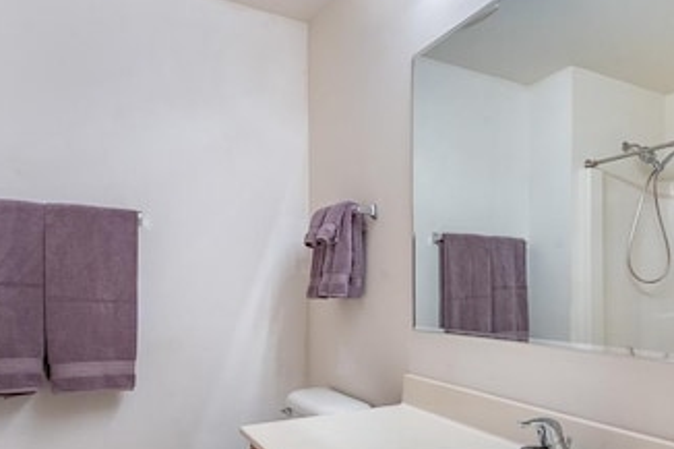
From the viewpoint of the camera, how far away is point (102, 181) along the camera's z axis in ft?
6.73

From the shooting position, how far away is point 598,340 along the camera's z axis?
1.08m

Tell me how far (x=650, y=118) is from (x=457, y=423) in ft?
2.83

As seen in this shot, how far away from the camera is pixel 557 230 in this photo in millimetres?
1254

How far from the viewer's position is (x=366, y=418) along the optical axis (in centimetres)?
137

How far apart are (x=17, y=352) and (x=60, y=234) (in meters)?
0.43

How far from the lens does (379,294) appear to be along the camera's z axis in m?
1.82

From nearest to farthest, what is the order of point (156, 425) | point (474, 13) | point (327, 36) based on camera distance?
point (474, 13) → point (156, 425) → point (327, 36)

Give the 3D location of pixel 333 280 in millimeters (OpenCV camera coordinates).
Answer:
(-6, 225, 1897)

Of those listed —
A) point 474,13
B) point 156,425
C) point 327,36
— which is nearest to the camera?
point 474,13

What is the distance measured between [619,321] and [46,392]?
1908mm

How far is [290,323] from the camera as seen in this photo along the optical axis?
232 cm

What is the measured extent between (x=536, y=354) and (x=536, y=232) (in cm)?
33

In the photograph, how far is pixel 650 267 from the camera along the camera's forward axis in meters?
1.02

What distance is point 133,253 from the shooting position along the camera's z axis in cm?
196

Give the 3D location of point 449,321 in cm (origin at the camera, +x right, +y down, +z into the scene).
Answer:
(35, 31, 151)

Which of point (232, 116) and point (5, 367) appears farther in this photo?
point (232, 116)

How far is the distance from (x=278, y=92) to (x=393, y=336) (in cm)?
130

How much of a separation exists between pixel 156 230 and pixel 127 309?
1.16ft

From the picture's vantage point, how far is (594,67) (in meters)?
1.23

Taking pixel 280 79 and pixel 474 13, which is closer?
pixel 474 13

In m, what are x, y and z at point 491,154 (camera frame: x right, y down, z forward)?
(0.46, -0.19, 1.50)

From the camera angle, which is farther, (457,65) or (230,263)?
(230,263)
